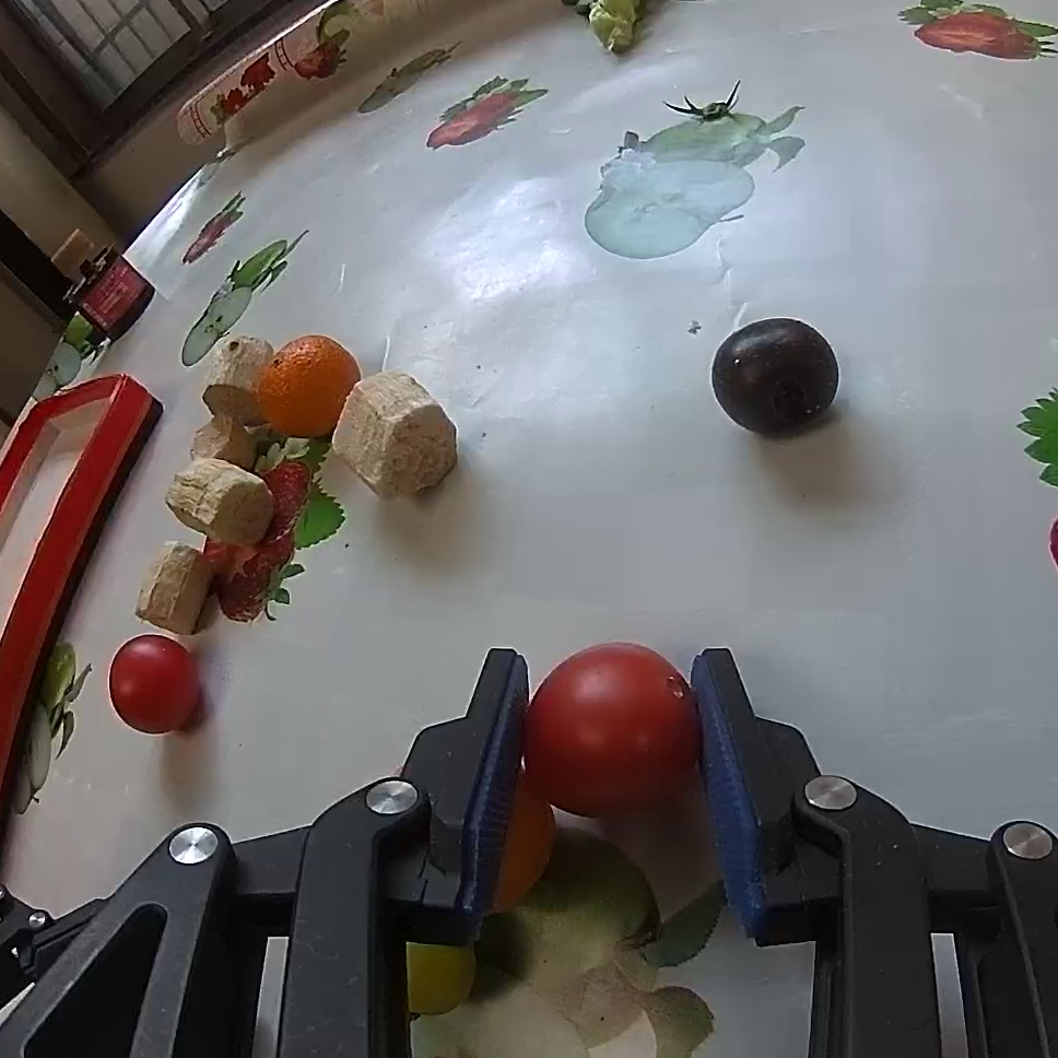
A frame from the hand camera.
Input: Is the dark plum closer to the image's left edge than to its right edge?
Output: No.
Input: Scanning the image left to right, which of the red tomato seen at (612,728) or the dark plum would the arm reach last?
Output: The dark plum.
